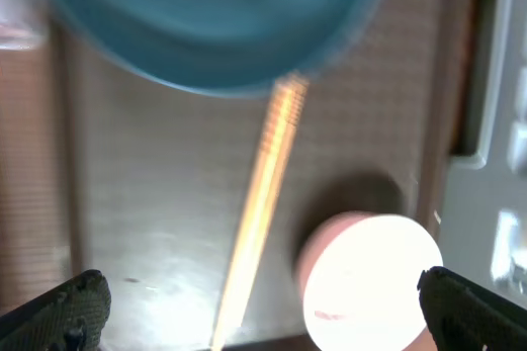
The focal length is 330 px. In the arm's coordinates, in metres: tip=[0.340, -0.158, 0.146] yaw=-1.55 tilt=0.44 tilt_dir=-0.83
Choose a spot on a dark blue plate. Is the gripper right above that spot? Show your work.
Dark blue plate: at (212, 40)
Going straight down, the gripper lands at: (190, 181)
Error right in the image ≈ 0.017 m
Error up in the image ≈ 0.098 m
Image right, in the arm's axes = (cos(yaw), sin(yaw)) = (cos(-1.55), sin(-1.55)) = (0.021, -1.000)
Image up, in the arm's axes = (-sin(yaw), cos(yaw)) = (1.000, 0.021)
Move = error right × image right + error up × image up = 0.017 × (0.021, -1.000) + 0.098 × (1.000, 0.021) = (0.098, -0.015) m
Goal = tip + move = (0.340, -0.158) + (0.098, -0.015) = (0.438, -0.173) m
Distance to move = √(0.098² + (-0.015)²) = 0.099 m
Lined up (within 0.02 m)? 0.099 ≥ 0.02, so no
